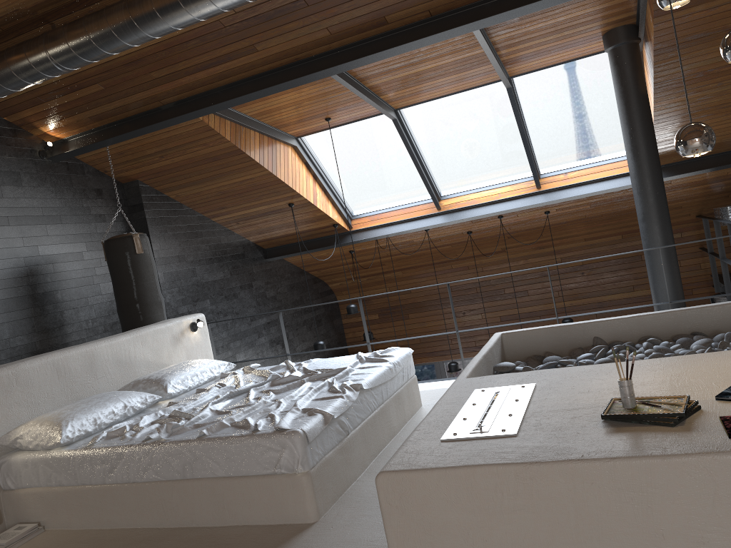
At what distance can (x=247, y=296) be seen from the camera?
8726mm

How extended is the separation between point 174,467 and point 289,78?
11.0ft

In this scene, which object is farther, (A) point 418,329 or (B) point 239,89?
(A) point 418,329

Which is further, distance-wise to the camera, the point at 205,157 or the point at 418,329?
the point at 418,329

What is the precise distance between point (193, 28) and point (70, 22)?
85 centimetres

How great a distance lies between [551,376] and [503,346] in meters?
1.48

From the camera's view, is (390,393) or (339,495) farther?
(390,393)

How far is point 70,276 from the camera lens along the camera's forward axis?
6.20 m

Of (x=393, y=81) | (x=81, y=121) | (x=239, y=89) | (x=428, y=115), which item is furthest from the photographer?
(x=428, y=115)

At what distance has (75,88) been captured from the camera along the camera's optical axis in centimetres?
542

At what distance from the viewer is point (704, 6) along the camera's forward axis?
4.84 m

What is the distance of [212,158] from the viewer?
22.0 ft

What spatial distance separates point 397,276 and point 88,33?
7101 millimetres

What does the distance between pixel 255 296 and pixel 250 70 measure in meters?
4.18

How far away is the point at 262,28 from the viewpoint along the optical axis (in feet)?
15.8

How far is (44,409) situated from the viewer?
155 inches

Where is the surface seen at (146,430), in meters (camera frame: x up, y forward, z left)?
(-0.86, 3.46, 1.19)

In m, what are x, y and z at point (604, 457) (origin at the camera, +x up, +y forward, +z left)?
(-0.59, 2.02, -0.76)

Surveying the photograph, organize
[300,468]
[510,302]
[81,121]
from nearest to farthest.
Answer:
[300,468], [81,121], [510,302]

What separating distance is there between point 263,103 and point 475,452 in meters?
4.98

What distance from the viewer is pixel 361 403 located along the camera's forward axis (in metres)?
3.54

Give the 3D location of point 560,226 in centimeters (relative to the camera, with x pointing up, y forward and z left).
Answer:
(67, 914, -282)

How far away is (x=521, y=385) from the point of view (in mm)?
3051
